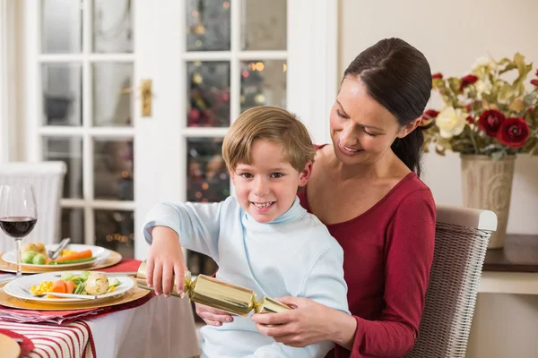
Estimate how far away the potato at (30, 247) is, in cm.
167.3
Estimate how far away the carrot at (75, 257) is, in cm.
165.7
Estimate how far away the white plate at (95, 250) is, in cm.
171.1
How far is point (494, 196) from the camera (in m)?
2.330
